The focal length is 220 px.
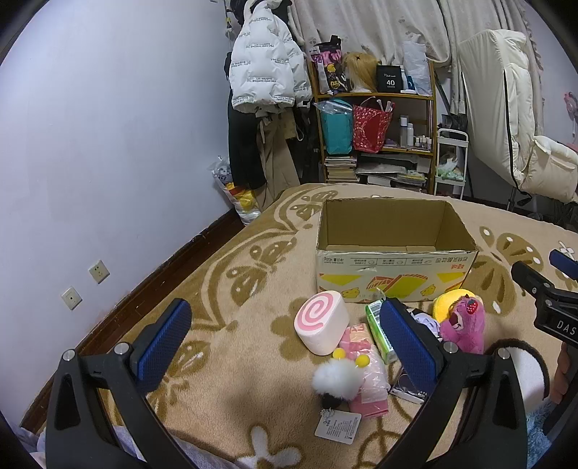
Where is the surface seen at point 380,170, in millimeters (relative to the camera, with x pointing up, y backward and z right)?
(387, -1205, 562)

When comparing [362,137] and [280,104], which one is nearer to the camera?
[280,104]

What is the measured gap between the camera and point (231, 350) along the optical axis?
284 mm

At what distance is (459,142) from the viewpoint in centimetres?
84.9

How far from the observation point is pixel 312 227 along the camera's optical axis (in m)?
0.527

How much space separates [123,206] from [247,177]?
703 millimetres

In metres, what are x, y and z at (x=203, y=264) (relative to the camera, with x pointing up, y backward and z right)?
(-0.068, -0.492, -0.190)

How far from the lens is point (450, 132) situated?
0.869 metres

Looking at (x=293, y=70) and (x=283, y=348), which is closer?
(x=283, y=348)

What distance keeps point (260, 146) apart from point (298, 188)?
550 millimetres

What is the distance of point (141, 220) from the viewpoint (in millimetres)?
961

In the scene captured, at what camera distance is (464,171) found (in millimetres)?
910

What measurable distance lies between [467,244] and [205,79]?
1.479 metres

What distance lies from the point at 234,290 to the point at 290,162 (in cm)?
103.1

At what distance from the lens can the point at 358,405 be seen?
0.614ft

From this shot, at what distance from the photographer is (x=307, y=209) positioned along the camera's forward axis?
636 mm

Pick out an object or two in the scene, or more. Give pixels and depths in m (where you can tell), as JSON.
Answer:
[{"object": "green carton", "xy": [379, 330]}, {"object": "pink packet", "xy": [368, 371], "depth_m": 0.220}, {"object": "white pompom charm", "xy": [338, 377], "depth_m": 0.199}, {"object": "bed", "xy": [224, 274], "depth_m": 0.446}, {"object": "cardboard box", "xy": [394, 249]}, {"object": "pink swirl cushion", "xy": [322, 321], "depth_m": 0.253}]

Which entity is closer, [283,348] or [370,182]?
[283,348]
